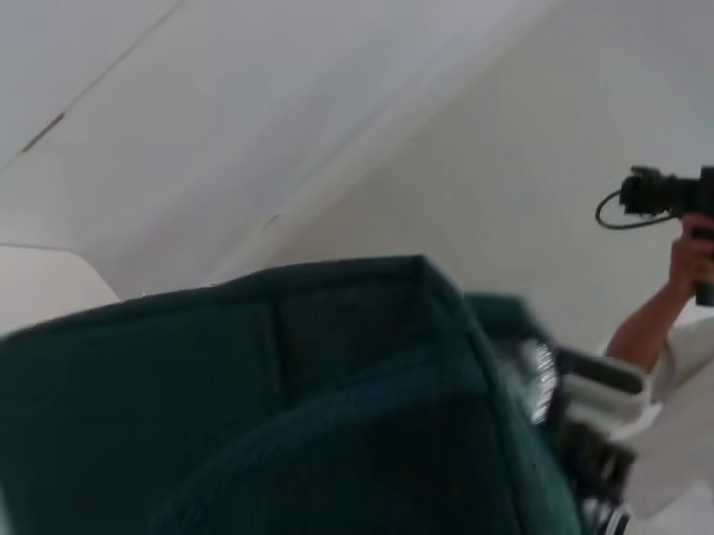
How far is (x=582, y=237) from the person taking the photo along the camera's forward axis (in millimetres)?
1611

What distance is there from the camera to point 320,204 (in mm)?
1540

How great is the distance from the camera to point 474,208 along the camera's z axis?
5.333 feet

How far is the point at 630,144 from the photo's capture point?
1.599m

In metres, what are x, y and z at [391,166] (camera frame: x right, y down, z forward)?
(0.099, -0.251, 1.632)

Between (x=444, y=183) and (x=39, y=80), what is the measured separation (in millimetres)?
1239

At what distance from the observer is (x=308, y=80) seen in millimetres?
822

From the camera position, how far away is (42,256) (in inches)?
27.28

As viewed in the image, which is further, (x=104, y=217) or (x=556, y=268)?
(x=556, y=268)

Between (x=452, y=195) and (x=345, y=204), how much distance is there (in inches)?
10.15

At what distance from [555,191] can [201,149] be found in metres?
1.070

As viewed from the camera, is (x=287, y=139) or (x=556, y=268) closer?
(x=287, y=139)

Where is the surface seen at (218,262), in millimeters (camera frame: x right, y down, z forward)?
(-248, -16, 1282)

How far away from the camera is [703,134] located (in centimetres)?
158.9

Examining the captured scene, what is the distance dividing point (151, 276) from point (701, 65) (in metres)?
1.327

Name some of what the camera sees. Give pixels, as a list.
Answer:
- person [669, 323]

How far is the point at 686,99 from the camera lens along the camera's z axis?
1.587 meters

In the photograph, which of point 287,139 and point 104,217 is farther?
point 287,139
